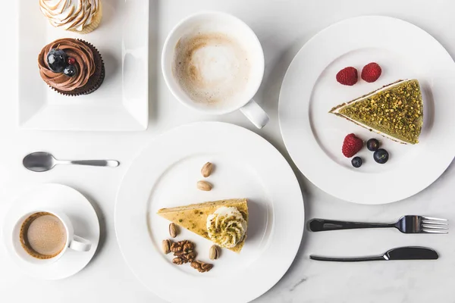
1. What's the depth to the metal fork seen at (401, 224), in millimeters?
791 mm
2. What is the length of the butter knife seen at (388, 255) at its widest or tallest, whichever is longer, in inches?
6.4 in
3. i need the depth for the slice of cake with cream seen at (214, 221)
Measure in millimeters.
753 mm
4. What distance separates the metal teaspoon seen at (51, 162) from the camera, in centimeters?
79.5 cm
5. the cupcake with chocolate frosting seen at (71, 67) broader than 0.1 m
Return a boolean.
false
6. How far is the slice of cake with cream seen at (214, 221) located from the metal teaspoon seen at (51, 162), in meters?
0.227 m
